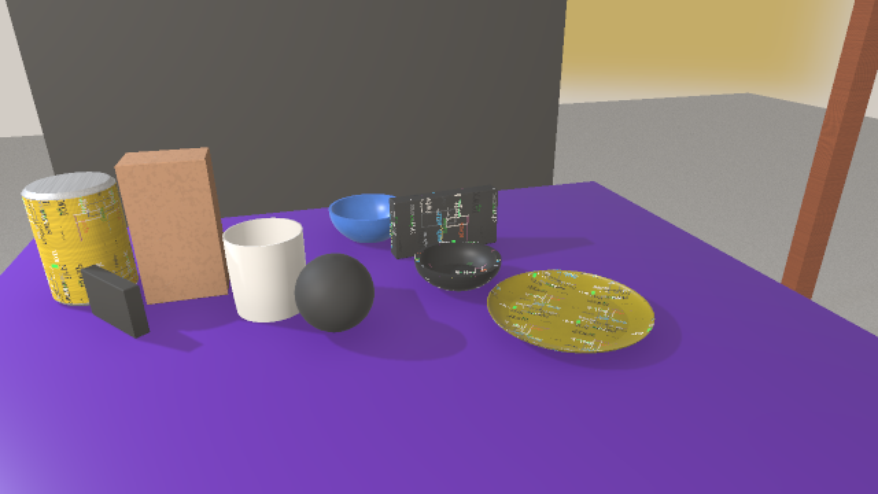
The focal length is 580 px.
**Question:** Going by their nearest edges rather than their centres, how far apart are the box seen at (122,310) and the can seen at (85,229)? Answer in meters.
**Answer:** About 0.011 m.

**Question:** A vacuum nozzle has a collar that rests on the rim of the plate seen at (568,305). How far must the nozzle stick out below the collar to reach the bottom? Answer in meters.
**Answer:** About 0.009 m.

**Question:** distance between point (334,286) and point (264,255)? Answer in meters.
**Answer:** About 0.072 m.

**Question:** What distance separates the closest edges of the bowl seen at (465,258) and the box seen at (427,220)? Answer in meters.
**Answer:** About 0.030 m.

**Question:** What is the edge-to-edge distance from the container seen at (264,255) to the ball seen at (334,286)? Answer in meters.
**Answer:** About 0.011 m.

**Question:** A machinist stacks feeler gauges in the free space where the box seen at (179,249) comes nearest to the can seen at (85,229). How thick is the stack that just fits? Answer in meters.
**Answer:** About 0.015 m.

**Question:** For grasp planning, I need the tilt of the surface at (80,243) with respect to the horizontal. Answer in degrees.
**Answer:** About 90 degrees.

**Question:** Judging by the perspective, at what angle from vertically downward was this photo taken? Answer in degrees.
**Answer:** About 66 degrees.

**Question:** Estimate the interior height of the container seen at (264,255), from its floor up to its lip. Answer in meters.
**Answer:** About 0.071 m.

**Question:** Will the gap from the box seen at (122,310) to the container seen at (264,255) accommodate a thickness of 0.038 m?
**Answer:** Yes.

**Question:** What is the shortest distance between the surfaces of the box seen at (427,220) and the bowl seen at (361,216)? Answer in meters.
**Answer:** About 0.016 m.

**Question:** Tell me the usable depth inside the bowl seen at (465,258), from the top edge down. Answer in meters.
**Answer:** About 0.020 m.

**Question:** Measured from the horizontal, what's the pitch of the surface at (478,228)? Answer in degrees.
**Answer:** About 90 degrees.

